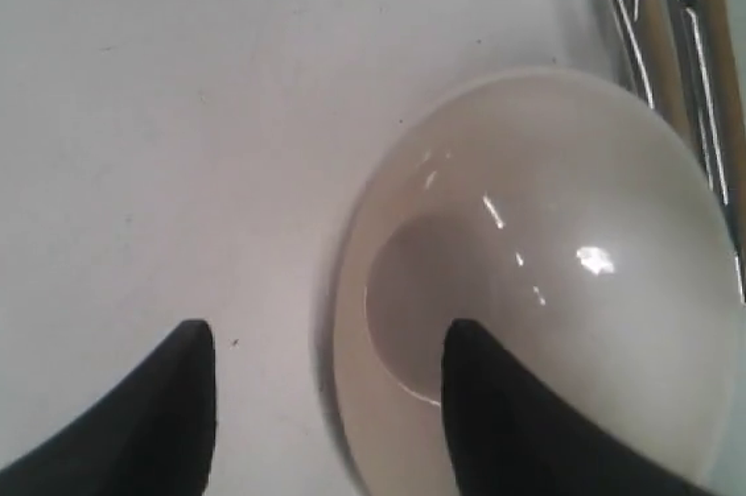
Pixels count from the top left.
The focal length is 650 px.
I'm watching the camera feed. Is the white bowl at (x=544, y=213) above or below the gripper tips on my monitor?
Above.
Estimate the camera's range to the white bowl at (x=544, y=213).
8.2 inches.
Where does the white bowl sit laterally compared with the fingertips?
Right by 2.7 inches.
